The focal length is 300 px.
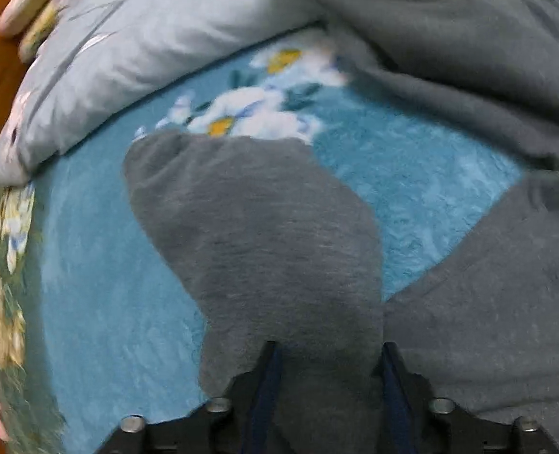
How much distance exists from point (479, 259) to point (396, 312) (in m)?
0.04

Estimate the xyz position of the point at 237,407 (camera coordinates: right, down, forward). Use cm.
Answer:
(-1.3, 4.7, 6.8)

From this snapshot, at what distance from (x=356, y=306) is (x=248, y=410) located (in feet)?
0.19

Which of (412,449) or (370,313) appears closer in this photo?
(412,449)

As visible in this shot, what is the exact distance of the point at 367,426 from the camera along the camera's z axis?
0.305 feet

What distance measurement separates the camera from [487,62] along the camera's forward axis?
0.379 ft

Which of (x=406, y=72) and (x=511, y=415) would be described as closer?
(x=511, y=415)

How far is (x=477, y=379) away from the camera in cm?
8.7

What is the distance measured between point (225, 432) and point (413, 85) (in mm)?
172

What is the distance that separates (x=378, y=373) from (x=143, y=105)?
0.28 metres

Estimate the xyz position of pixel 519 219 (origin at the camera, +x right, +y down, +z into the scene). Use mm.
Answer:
(111, -8, 106)

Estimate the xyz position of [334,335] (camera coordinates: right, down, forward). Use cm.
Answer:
(2.0, 4.0, 10.5)

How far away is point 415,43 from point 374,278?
0.14 m

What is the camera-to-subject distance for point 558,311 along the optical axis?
0.08 meters

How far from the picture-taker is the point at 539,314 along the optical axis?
85mm

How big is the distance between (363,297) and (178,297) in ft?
0.38

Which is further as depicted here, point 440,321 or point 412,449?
point 440,321

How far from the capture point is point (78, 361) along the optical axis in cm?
20.3

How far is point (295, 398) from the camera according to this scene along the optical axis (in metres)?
0.10

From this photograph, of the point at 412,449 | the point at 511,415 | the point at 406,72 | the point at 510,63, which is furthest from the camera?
the point at 406,72

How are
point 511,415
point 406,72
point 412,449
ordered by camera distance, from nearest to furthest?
point 412,449 → point 511,415 → point 406,72

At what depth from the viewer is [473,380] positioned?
0.09 metres

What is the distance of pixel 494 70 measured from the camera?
115 millimetres
